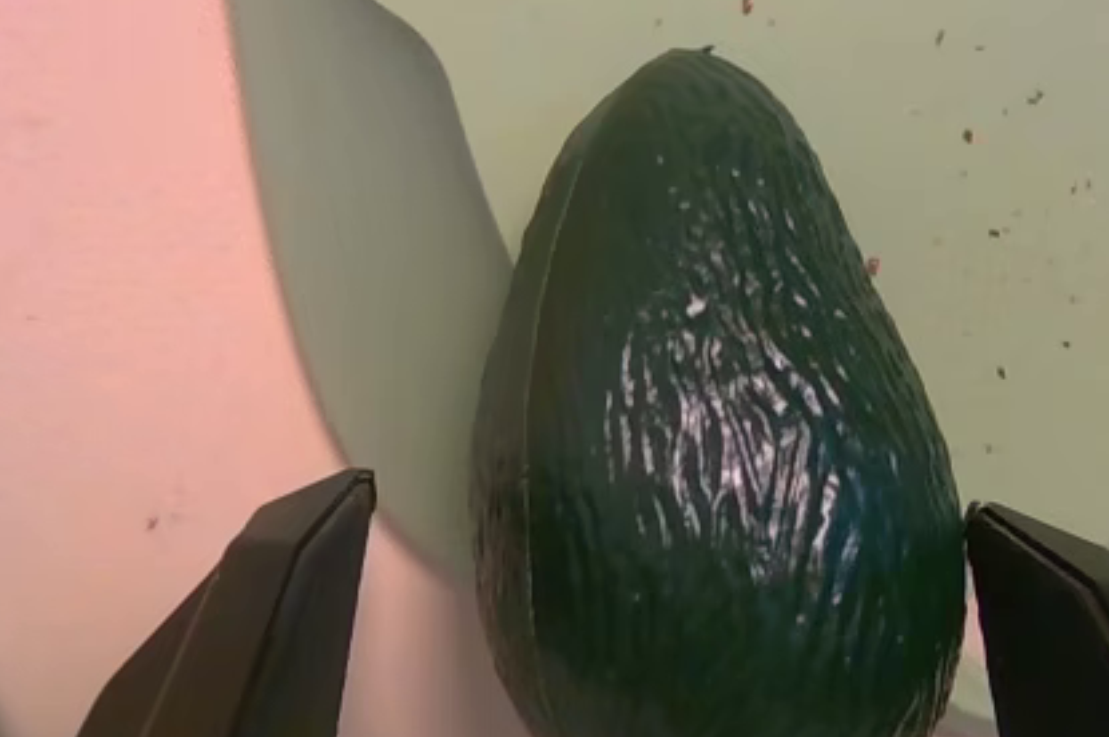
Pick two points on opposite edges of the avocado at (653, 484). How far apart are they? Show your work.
Real size ≈ 5.3 cm
Edges: (478, 567), (913, 363)
Size in pixels = sqrt((913 - 478)^2 + (567 - 363)^2) = 480 px
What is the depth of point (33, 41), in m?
0.14
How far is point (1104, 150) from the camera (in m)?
0.15
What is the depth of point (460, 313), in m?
0.15
